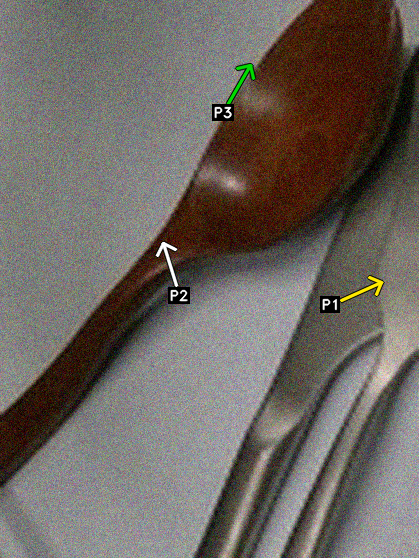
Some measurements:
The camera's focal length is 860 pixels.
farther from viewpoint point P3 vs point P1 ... point P3
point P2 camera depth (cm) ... 20.7
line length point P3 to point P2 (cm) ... 4.8
